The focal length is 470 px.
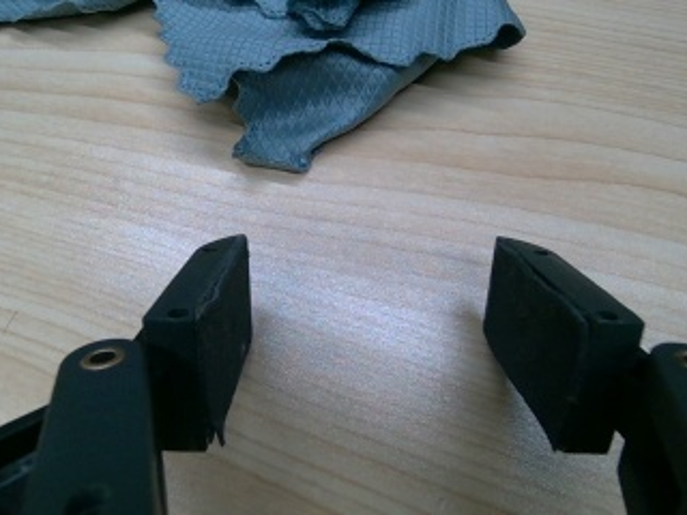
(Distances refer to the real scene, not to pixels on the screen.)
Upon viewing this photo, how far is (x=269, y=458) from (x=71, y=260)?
69 millimetres

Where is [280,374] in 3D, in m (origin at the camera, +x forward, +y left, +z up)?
(0.102, 0.014, -0.026)

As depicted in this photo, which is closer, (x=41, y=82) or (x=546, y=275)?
(x=546, y=275)

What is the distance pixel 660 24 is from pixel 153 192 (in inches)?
7.15

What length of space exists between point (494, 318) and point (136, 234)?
8.9cm

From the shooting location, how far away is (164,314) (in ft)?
0.216

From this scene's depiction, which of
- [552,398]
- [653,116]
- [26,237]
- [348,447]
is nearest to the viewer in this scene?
[552,398]

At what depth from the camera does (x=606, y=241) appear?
0.398 ft

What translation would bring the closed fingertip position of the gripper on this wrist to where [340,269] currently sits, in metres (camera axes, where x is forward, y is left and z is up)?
(0.002, 0.007, 0.004)

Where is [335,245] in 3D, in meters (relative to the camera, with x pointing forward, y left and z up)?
(0.118, 0.002, 0.003)

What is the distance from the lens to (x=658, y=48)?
161mm

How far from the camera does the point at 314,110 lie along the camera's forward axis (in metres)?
0.129

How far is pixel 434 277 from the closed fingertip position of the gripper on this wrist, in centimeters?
1.6

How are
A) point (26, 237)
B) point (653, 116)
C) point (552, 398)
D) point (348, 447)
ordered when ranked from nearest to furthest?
point (552, 398), point (348, 447), point (26, 237), point (653, 116)

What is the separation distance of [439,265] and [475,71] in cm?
7.4

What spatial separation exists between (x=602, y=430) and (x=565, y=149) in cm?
9.2

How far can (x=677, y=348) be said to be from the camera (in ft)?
0.216

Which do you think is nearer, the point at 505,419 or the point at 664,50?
the point at 505,419

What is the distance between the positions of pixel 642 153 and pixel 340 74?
0.298ft

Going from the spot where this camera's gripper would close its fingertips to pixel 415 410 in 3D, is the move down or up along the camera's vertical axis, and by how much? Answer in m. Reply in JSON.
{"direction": "down", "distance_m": 0.026}

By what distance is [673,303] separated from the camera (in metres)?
0.113

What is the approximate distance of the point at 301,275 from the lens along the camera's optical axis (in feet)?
0.373

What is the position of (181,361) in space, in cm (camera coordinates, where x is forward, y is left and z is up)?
(6.6, 2.3, -1.5)

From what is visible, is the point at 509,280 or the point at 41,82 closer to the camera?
the point at 509,280

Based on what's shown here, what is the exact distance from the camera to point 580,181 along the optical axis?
5.16 inches

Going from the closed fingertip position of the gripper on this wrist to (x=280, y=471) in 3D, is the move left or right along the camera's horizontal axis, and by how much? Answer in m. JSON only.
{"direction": "left", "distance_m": 0.019}

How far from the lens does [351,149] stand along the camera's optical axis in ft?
0.441
